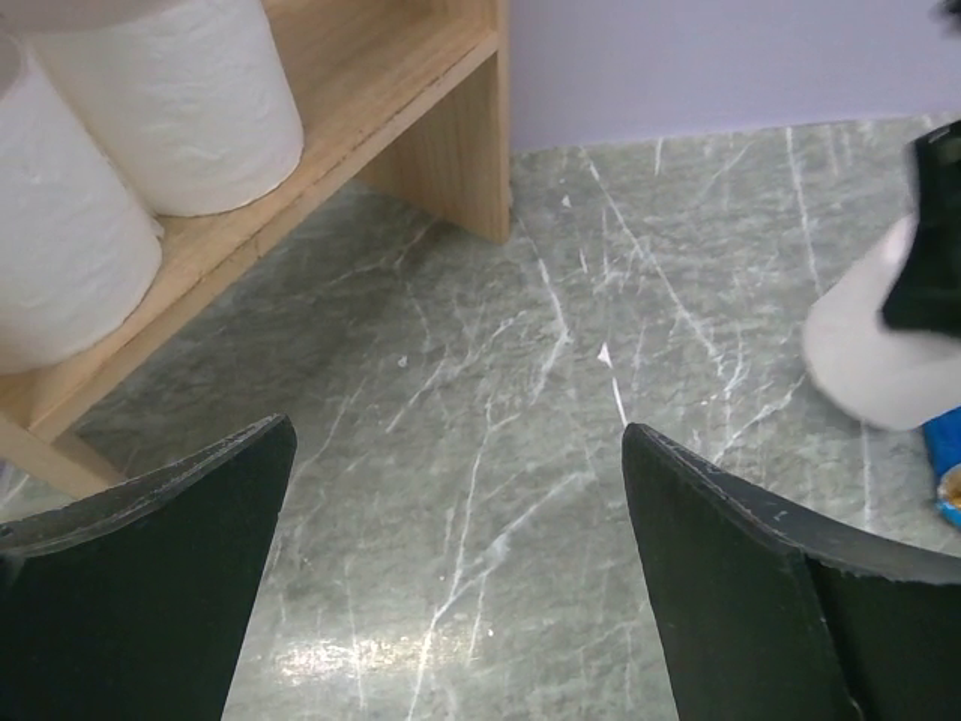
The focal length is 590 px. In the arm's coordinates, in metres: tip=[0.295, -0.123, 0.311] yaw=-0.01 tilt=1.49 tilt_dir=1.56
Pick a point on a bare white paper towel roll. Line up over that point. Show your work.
Bare white paper towel roll: at (177, 89)
Going straight down, the gripper lands at: (475, 644)
Gap right in the picture ≈ -0.133 m
Gap up in the picture ≈ 0.180 m
Picture right, in the arm's axes = (cos(yaw), sin(yaw)) = (cos(-0.01), sin(-0.01)) = (1.000, -0.010)
Picture up, in the arm's axes = (-sin(yaw), cos(yaw)) = (0.010, 1.000)
Move = gap right × picture right + gap up × picture up = -0.133 × (1.000, -0.010) + 0.180 × (0.010, 1.000) = (-0.131, 0.181) m
New position = tip + move = (0.295, -0.123) + (-0.131, 0.181) = (0.164, 0.058) m
Length of the move = √((-0.131)² + 0.181²) = 0.223 m
Lined up to begin with (within 0.02 m)? 0.223 ≥ 0.02, so no
